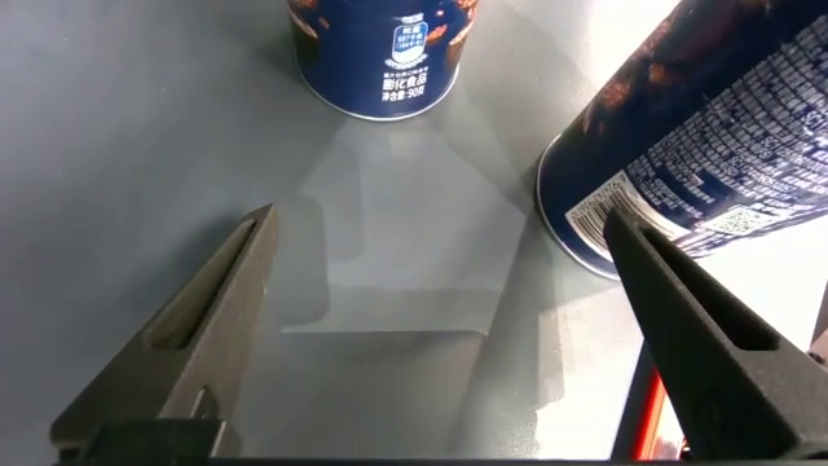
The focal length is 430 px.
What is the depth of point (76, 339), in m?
0.133
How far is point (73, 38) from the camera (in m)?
0.168
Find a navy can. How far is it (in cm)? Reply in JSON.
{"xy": [378, 45], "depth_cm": 12.8}
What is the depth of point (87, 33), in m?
0.169
